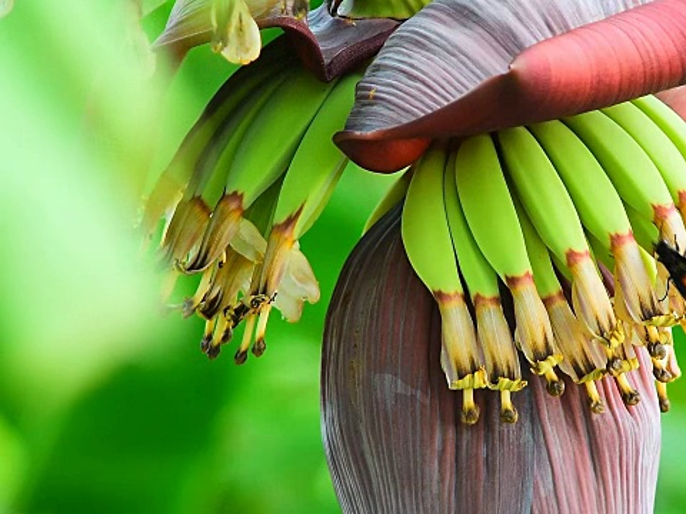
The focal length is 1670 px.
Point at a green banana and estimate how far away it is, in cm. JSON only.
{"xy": [299, 206], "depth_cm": 71.5}
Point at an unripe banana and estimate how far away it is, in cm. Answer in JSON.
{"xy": [442, 276], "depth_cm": 70.6}
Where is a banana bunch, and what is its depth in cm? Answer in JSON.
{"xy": [576, 252], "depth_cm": 69.9}
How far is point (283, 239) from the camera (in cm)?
71.1
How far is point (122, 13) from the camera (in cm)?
62.0
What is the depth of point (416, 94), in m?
0.650
